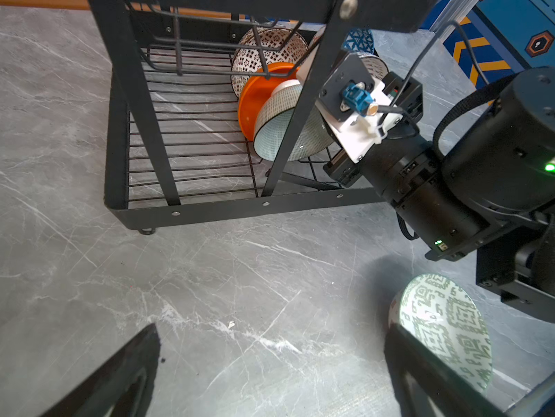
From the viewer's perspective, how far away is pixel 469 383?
261 millimetres

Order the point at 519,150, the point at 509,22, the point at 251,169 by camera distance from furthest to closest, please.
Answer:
the point at 509,22 → the point at 251,169 → the point at 519,150

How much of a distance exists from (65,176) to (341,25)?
1.096ft

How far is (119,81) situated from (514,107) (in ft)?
0.678

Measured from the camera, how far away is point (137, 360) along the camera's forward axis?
0.075m

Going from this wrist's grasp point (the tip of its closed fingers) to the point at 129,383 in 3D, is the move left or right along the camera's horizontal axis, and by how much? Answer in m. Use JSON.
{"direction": "left", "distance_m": 0.043}

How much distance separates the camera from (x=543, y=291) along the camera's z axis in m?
0.170

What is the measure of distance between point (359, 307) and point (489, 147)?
0.228 meters

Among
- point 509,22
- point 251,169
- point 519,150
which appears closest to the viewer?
point 519,150

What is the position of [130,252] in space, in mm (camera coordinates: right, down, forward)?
(-168, 47, 264)

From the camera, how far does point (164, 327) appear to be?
24.7 cm

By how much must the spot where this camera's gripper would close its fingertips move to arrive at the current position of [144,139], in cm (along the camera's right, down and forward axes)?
(-8.2, -9.0, 5.1)

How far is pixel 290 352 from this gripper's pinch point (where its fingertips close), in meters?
0.202

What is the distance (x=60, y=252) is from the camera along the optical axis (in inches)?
9.72

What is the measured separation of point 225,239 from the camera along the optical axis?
29.7 centimetres

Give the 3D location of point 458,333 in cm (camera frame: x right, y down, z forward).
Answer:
(22.4, 14.5, 29.6)

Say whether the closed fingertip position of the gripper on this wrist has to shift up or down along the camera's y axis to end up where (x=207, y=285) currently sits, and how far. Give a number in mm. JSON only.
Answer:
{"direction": "down", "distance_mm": 34}

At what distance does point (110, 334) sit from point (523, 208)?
35.7 centimetres

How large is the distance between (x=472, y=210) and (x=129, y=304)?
0.327 m

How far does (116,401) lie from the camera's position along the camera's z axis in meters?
0.066

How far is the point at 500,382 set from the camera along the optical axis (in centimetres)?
32.0

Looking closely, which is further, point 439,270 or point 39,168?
point 439,270

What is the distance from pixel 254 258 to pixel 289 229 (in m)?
0.063

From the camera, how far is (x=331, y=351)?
0.280 metres

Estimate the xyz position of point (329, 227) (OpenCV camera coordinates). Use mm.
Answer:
(74, 26, 340)

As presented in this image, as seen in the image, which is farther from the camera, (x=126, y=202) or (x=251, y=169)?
(x=251, y=169)

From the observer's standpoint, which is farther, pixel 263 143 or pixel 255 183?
pixel 255 183
